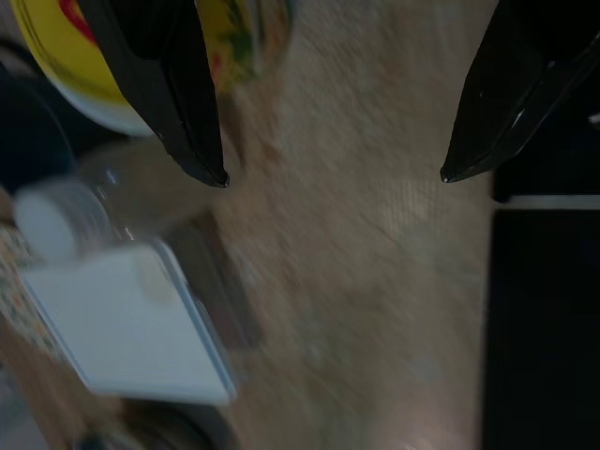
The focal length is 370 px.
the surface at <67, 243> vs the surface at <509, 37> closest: The surface at <509, 37>
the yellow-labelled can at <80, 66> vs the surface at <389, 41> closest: The yellow-labelled can at <80, 66>
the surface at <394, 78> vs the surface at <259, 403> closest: The surface at <394, 78>
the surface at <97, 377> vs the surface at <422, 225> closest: The surface at <422, 225>
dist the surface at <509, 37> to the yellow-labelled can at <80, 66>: 0.160 m
